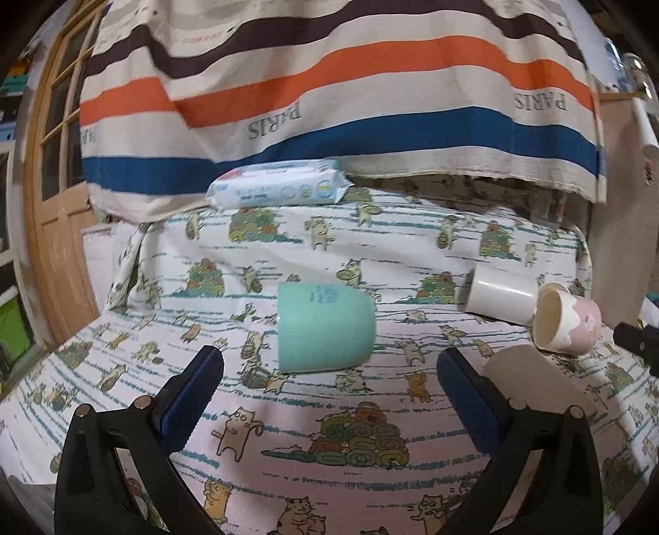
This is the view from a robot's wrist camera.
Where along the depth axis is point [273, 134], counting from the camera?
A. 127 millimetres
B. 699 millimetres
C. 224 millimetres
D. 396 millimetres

D.

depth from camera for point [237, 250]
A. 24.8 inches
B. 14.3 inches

B.

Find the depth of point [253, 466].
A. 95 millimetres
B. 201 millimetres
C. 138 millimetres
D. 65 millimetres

C.

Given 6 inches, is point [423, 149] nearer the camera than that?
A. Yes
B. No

B.

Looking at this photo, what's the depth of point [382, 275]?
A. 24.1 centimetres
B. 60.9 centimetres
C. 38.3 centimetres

C.

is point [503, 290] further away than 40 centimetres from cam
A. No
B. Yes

A.

